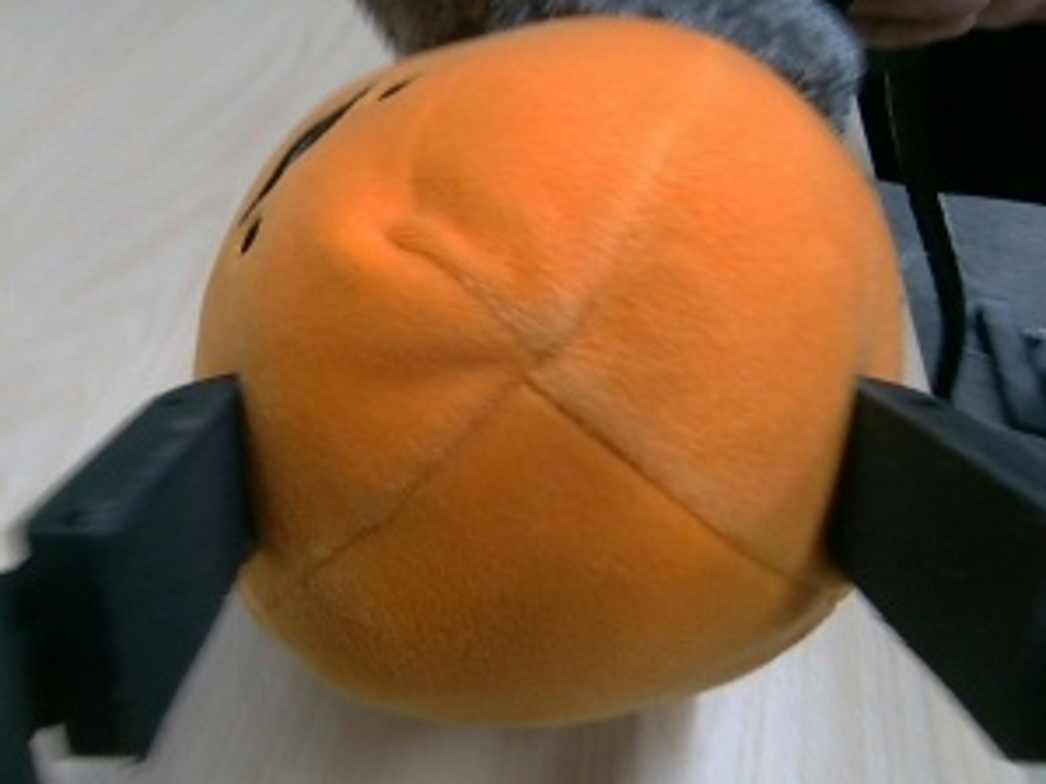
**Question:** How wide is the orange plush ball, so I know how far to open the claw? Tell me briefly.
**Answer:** The physical width of the orange plush ball comes out to 7.8 centimetres.

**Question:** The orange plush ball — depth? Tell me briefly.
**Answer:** The orange plush ball sits 8.3 centimetres from the camera.

